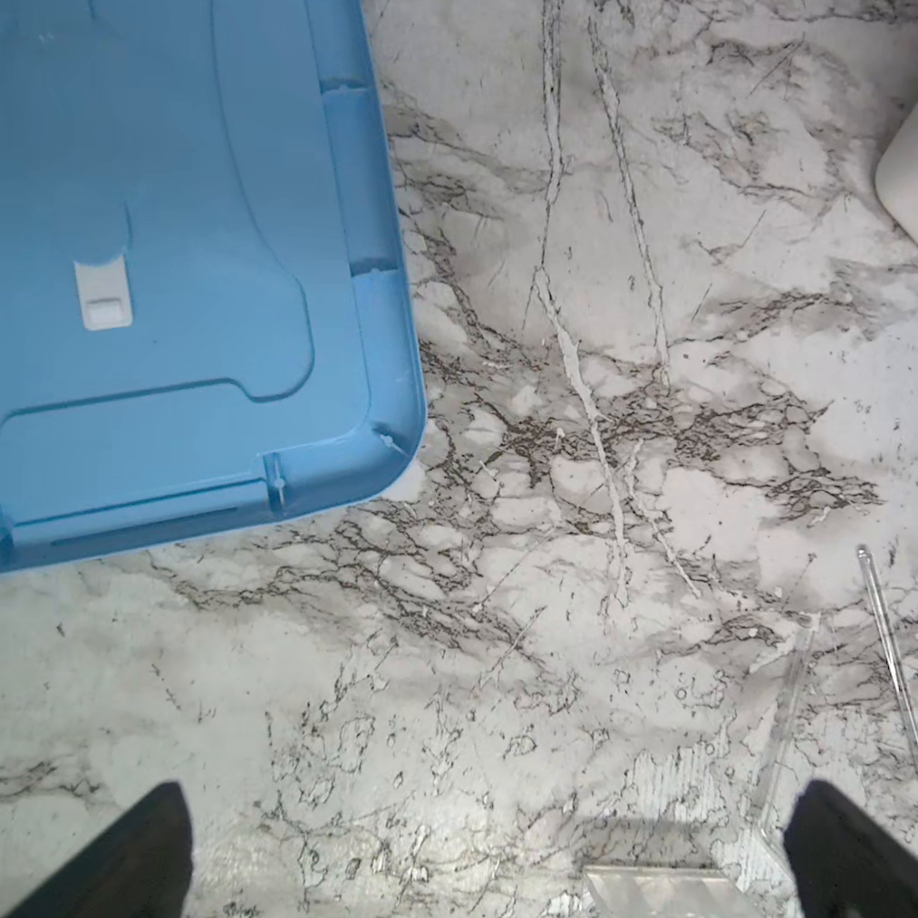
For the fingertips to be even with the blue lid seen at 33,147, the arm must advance 21.5 cm.
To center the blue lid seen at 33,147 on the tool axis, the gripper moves 17.9 cm to the left and 8.8 cm up.
